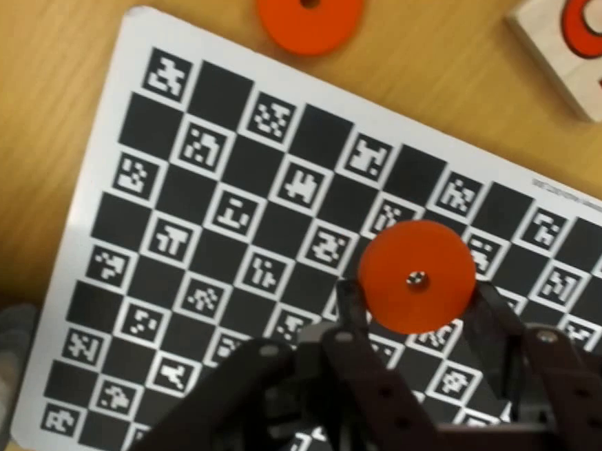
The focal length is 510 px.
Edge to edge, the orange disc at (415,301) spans 35 mm.
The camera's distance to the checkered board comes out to 195 mm.
